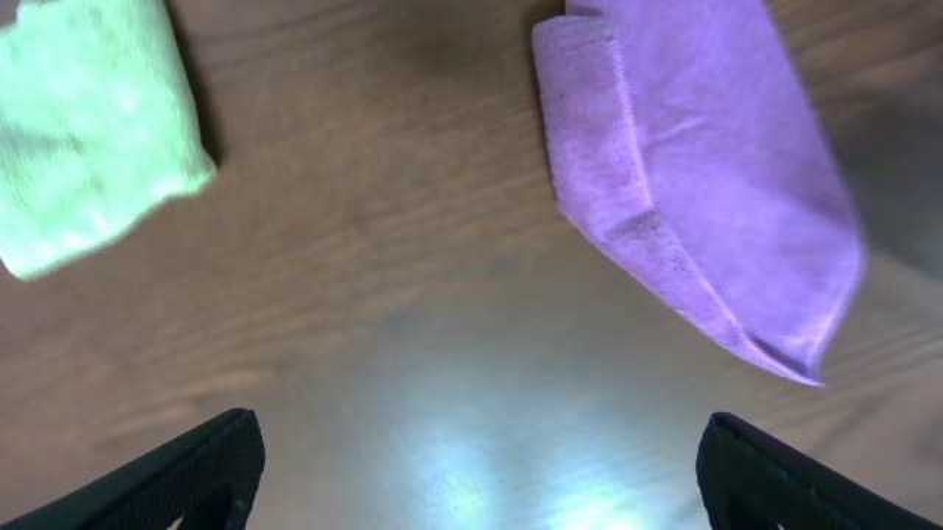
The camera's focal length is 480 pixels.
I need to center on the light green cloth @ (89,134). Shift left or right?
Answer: That's left.
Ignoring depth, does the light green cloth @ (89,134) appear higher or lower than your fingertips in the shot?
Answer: In the shot, the light green cloth @ (89,134) appears higher than the fingertips.
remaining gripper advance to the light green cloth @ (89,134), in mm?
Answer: Close to 222 millimetres.
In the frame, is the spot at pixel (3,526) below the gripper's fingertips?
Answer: Yes.
